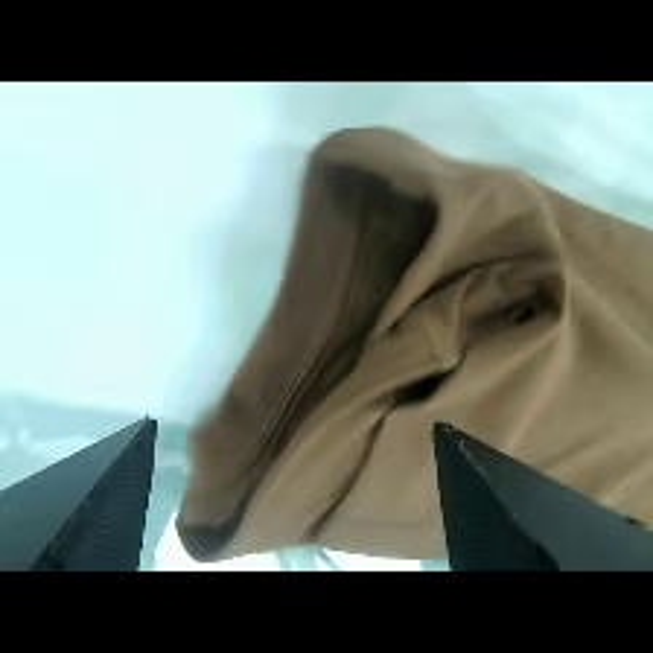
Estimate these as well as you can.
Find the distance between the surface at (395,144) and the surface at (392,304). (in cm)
Close to 5.7 centimeters.
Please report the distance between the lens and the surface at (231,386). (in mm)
It's roughly 271 millimeters from the lens.
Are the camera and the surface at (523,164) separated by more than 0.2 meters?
yes
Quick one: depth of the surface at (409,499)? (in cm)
I'd estimate 29.3 centimeters.
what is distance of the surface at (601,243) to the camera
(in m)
Depth: 0.303 meters.
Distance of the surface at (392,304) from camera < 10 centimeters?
no
